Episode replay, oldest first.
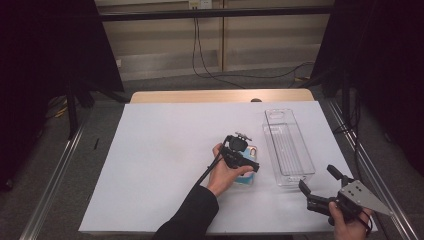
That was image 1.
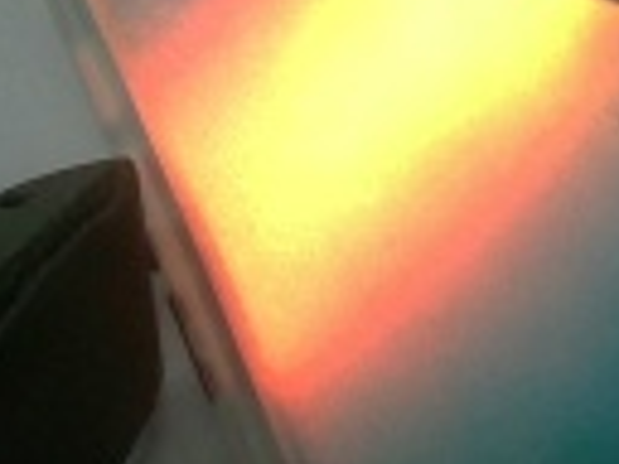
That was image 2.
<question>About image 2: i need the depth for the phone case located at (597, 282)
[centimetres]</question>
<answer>~10.5cm</answer>
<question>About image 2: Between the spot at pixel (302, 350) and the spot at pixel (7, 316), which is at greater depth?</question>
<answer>the spot at pixel (302, 350)</answer>
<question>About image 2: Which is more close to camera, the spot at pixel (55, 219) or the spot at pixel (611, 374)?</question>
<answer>the spot at pixel (55, 219)</answer>
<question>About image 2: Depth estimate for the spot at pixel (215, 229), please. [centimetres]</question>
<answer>~10.9cm</answer>
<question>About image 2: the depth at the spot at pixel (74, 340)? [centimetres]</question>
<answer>~8.2cm</answer>
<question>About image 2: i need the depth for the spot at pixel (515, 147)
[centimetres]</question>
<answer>~10.8cm</answer>
